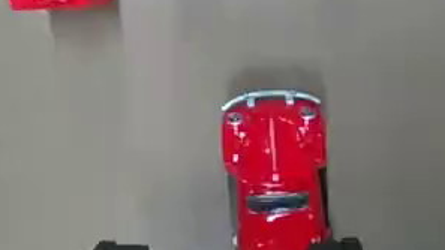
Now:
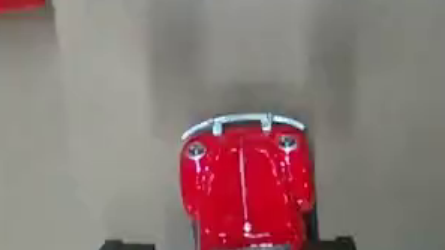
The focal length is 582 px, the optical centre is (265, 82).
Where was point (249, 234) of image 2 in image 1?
[276, 183]
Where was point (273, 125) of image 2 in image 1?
[295, 99]
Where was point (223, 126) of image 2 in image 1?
[256, 100]
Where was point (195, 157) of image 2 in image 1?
[234, 123]
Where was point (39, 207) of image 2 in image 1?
[101, 164]
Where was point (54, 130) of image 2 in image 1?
[116, 102]
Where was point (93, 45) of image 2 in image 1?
[150, 34]
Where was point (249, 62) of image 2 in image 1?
[275, 49]
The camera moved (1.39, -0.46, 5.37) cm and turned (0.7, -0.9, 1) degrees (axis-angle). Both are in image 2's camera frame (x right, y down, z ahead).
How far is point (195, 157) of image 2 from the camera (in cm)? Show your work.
In image 1: (234, 123)
Lens distortion: small
With the camera's turn undone = (234, 123) rotated by (-0.7, 0.9, -1) degrees = (244, 131)
Parallax in x = 244 - 195 = 49 px
Pixels from centre = 244 - 265 = -21 px
Depth = (focal length * move right - pixels from centre * move ahead) / parallax = (582 * 1.39 - (-21) * 5.37) / 49 = (808.98 - (-112.77)) / 49 = 921.75 / 49 = 18.8 cm
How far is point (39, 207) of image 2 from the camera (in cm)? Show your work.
In image 1: (101, 164)
Lens distortion: small
With the camera's turn undone = (101, 164) rotated by (-0.7, 0.9, -1) degrees = (112, 174)
Parallax in x = 112 - 39 = 73 px
Pixels from centre = 112 - 265 = -153 px
Depth = (focal length * move right - pixels from centre * move ahead) / parallax = (582 * 1.39 - (-153) * 5.37) / 73 = (808.98 - (-821.61)) / 73 = 1630.59 / 73 = 22.3 cm
